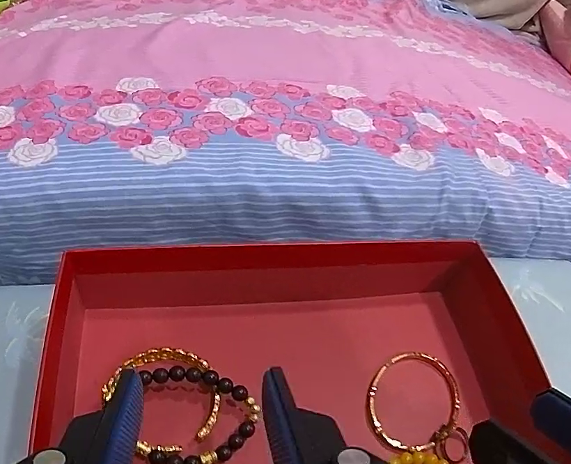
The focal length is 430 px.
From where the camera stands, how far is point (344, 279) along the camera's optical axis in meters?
0.248

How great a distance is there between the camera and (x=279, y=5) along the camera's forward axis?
621 millimetres

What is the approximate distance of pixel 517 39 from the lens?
2.949 ft

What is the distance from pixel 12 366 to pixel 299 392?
0.156m

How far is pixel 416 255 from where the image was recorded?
247mm

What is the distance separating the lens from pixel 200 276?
223 millimetres

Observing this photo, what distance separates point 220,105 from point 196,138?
5.8cm

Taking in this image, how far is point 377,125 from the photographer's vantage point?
14.49 inches

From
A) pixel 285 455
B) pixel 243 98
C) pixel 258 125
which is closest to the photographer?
pixel 285 455

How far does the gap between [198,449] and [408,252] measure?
0.157m

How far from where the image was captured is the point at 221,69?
39.9 cm

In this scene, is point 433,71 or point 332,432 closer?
point 332,432

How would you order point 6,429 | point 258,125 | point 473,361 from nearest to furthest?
point 6,429
point 473,361
point 258,125

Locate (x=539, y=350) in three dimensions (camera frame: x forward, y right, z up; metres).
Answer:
(0.258, 0.185, -0.077)

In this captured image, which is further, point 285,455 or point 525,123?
point 525,123

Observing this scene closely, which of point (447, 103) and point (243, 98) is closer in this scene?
point (243, 98)

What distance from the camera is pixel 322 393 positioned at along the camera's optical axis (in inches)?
8.40

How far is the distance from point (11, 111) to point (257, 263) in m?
0.255

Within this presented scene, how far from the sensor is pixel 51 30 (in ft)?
1.463

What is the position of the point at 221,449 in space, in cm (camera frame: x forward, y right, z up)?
(17.5, -2.6, -9.8)

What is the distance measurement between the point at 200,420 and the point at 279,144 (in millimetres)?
203

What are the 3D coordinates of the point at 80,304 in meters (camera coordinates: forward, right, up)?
(0.213, -0.112, -0.039)

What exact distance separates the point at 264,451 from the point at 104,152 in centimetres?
21.7
